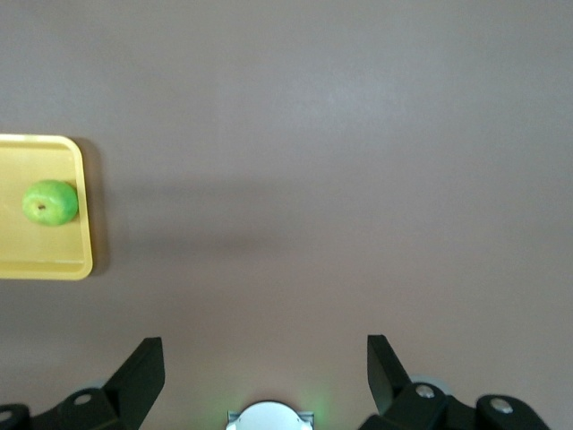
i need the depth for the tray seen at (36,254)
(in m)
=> The distance between the lens and the tray seen at (36,254) is 0.67 m.
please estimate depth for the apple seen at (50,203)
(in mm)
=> The apple seen at (50,203) lies at roughly 584 mm from the camera.
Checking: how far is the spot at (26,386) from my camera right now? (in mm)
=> In this image, the depth of the spot at (26,386) is roughly 748 mm.
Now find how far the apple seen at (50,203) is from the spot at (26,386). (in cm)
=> Between the spot at (26,386) and the apple seen at (50,203), the distance is 46 cm.
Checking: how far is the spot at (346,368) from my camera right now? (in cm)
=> From the viewpoint of this photo, the spot at (346,368) is 73 cm away.
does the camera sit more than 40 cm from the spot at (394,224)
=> yes
